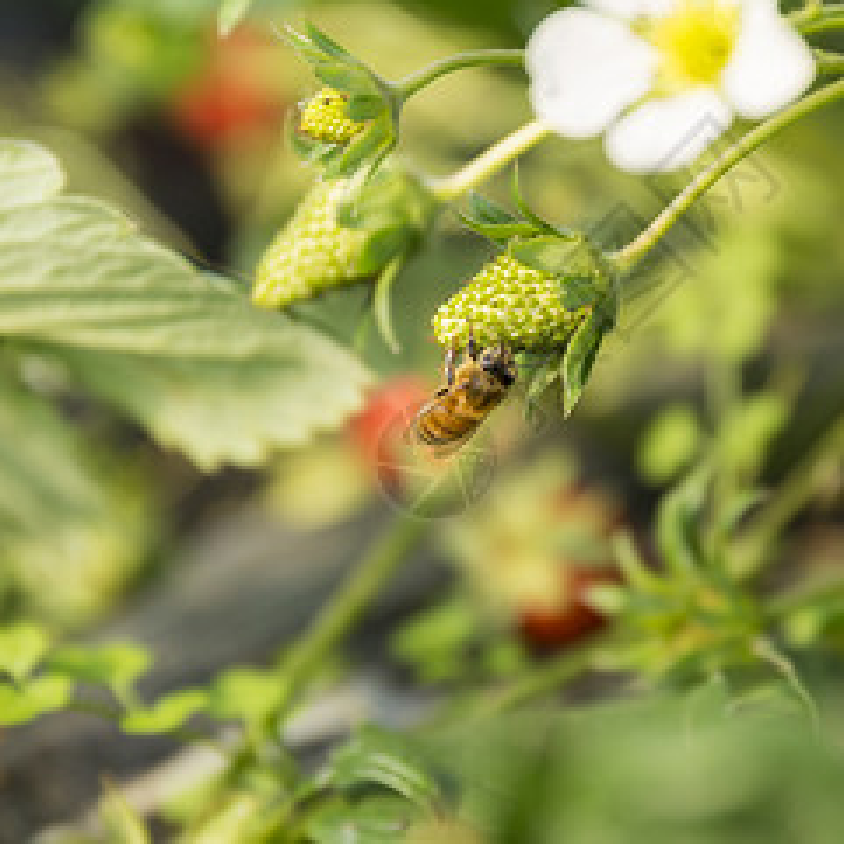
- Would the red ripe strawberry at (x=541, y=555) make it through a 0.4 inches-wide passage?
Options: No | Yes
- No
- Depth-wise, which is further back, the red ripe strawberry at (x=541, y=555) or the green unripe strawberry at (x=509, y=309)?
Options: the green unripe strawberry | the red ripe strawberry
- the red ripe strawberry
